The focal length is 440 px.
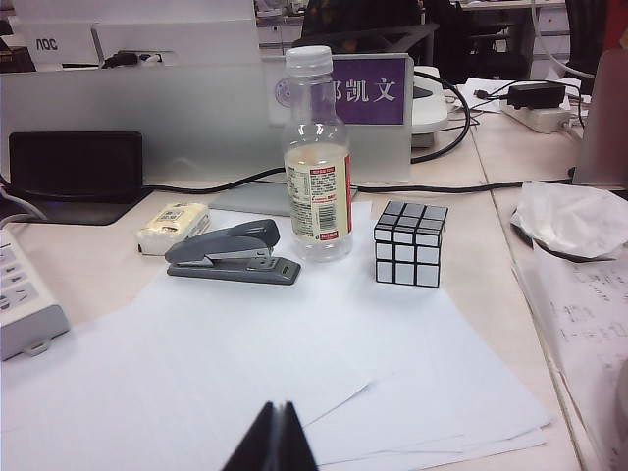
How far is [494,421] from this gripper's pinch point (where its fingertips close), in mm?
237

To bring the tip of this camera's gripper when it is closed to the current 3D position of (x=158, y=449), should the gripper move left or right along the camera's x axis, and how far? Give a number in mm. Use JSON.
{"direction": "left", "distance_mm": 93}

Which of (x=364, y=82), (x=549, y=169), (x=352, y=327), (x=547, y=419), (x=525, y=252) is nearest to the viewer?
(x=547, y=419)

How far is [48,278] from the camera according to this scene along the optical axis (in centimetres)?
47.0

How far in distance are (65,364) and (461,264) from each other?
1.178 ft

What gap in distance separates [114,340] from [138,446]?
0.12 meters

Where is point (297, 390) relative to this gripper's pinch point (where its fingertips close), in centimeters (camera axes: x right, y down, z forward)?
(-0.7, 7.4, 22.2)

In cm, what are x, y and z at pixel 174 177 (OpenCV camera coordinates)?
(-22.5, -8.8, 69.2)

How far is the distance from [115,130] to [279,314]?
1.461 ft

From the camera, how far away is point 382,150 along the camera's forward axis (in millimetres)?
600

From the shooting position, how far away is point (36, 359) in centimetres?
36.3

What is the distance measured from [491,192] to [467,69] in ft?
9.63

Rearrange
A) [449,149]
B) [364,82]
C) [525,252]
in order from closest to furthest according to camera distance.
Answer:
[525,252]
[364,82]
[449,149]

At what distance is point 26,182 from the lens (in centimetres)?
67.8

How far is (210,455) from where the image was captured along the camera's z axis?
0.28 meters

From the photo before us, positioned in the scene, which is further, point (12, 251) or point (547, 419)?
point (12, 251)

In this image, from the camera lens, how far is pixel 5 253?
44.9 centimetres

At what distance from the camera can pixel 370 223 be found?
524 millimetres

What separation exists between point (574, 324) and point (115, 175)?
605 mm

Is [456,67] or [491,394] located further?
[456,67]

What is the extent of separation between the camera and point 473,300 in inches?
15.34

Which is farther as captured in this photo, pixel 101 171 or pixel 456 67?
pixel 456 67

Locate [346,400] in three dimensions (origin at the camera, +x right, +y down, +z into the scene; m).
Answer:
(0.019, 0.114, 0.306)

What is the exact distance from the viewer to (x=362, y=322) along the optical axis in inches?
14.74

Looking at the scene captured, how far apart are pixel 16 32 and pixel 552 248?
1039mm

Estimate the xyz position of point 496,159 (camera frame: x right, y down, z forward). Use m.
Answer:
(0.264, -0.112, 0.671)

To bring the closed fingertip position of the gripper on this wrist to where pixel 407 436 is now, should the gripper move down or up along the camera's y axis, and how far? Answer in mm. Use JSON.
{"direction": "down", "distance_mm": 89}
